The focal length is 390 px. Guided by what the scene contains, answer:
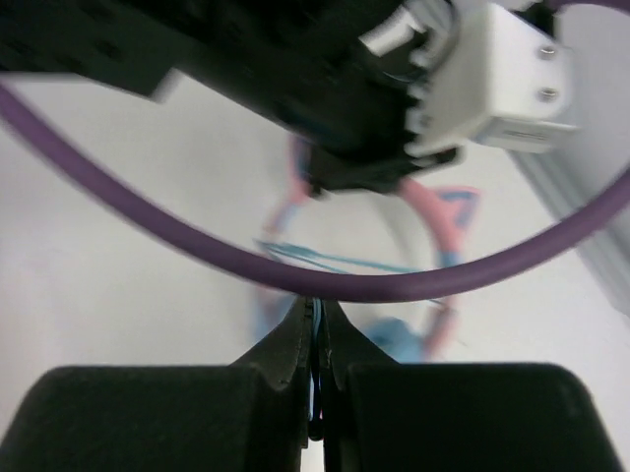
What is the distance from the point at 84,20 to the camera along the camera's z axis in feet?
0.353

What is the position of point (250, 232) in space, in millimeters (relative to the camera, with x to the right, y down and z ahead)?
(-81, -7, 455)

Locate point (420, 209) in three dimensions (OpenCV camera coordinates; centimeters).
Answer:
(8.4, -2.4, 32.3)

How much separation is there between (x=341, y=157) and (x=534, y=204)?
0.347m

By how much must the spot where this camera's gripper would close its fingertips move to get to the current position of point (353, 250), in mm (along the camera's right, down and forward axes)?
(41, -10, 302)

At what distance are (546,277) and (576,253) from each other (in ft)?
0.170

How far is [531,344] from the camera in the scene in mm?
424

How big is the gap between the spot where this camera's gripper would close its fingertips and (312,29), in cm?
10.5

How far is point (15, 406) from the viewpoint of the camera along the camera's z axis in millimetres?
398

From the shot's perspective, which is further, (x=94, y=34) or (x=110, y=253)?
(x=110, y=253)

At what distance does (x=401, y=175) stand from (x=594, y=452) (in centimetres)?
23.1

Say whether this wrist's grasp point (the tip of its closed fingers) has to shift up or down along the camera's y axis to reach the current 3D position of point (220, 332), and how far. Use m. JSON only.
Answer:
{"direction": "down", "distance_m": 0.080}

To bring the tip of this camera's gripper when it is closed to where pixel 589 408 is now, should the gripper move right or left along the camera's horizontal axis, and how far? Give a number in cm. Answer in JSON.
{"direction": "right", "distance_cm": 2.5}

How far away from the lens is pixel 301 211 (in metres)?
0.463

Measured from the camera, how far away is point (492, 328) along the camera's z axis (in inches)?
16.85

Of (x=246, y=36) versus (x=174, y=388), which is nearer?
(x=174, y=388)

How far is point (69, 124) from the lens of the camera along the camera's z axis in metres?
0.492

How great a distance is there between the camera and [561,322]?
1.414 feet

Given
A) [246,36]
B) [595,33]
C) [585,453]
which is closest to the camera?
[585,453]

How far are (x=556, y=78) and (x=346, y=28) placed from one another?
9.0 centimetres

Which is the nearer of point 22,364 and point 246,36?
point 246,36

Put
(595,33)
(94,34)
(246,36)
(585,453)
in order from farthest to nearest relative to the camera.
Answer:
(595,33), (246,36), (94,34), (585,453)

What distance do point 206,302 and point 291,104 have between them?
0.312 metres

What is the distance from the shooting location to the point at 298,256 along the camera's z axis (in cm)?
44.5

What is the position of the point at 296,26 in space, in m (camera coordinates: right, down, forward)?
(-0.009, -0.082, 0.149)

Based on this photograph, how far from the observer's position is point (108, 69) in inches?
4.92

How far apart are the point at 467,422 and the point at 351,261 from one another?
41.7cm
